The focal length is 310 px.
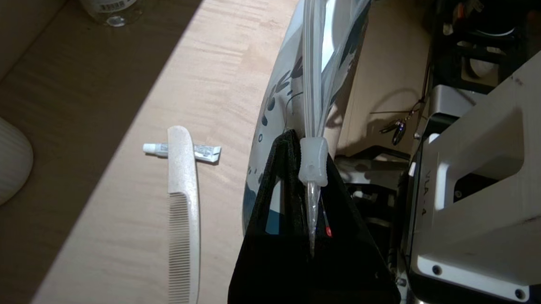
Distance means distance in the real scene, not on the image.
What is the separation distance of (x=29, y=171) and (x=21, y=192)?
20 millimetres

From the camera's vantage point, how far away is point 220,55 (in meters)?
0.356

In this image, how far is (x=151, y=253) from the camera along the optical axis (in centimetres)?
26.8

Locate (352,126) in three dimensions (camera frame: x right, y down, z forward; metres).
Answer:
(0.326, -0.102, 1.236)

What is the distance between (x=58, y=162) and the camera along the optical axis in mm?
293

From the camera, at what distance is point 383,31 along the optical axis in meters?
1.443

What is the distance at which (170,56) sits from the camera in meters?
0.350

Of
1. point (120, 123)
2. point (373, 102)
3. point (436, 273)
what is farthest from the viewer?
point (373, 102)

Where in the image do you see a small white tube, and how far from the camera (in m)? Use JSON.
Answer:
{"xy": [203, 153], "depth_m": 0.297}

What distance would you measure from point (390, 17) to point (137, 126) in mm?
1496

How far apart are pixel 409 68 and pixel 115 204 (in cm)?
140.4

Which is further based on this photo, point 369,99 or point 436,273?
point 369,99

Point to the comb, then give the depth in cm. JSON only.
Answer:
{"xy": [182, 214], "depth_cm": 27.6}

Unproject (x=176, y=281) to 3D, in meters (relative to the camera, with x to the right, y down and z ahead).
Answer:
(-0.080, 0.109, 0.261)

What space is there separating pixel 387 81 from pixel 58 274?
134.7 cm

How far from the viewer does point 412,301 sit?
1.171 ft

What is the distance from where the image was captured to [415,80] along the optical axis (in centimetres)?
135.6

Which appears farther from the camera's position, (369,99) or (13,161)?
(369,99)

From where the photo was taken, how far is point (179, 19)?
37.2 cm
